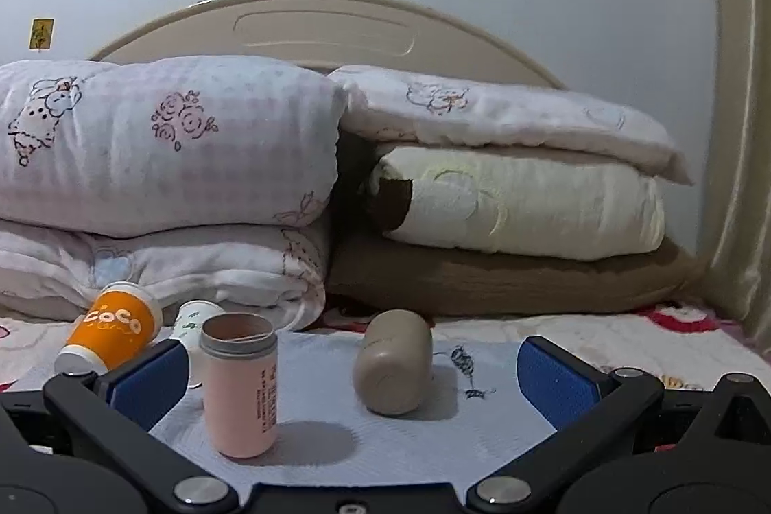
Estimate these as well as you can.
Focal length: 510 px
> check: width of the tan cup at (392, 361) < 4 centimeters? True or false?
false
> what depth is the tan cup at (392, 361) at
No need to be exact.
~45 centimeters
